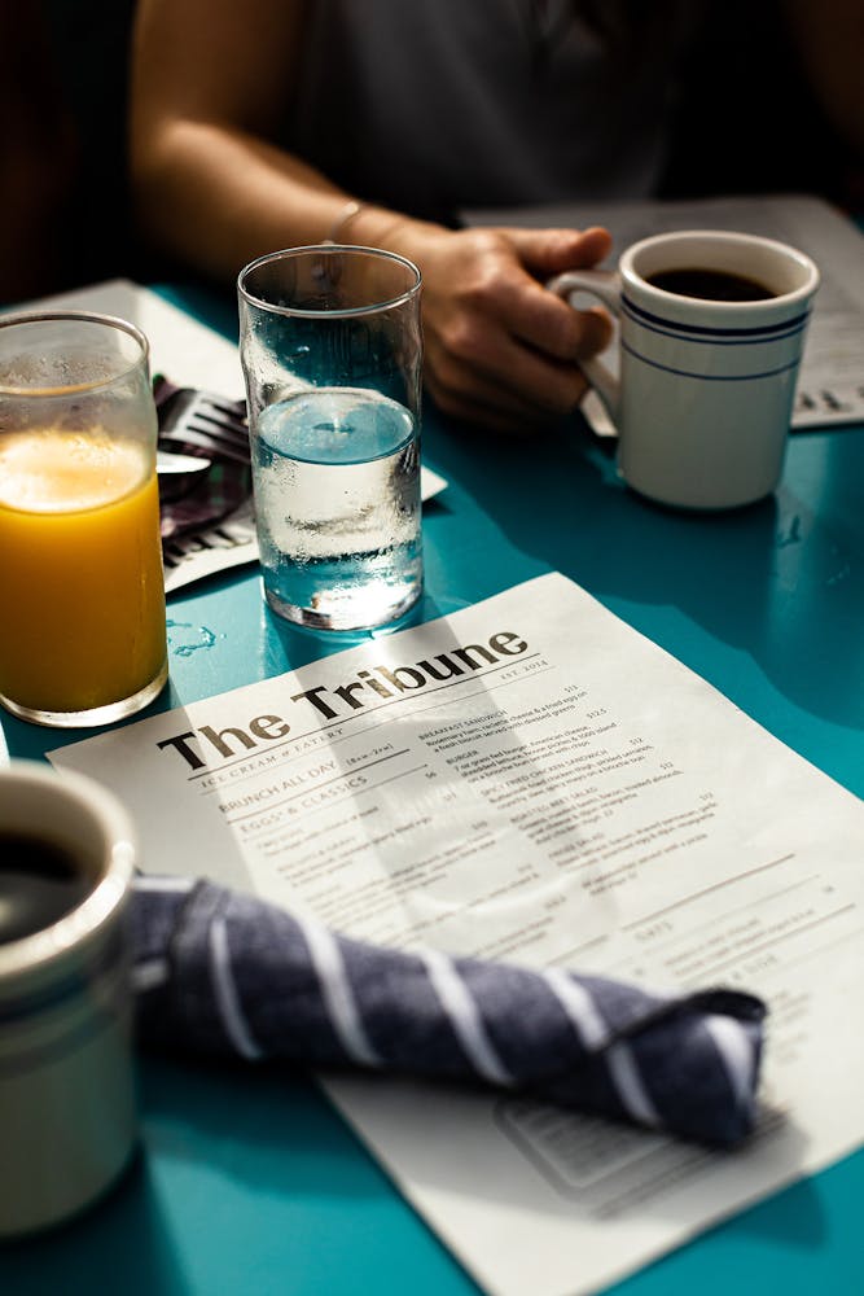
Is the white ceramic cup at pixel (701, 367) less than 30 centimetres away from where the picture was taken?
no
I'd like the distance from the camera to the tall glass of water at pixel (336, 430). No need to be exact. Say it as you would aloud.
seventy-two centimetres
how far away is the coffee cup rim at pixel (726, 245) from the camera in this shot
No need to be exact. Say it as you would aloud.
eighty-one centimetres
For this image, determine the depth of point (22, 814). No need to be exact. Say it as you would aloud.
fifty-five centimetres
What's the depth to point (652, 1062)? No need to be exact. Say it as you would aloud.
fifty-six centimetres
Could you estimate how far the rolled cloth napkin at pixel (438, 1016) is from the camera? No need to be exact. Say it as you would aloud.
fifty-seven centimetres
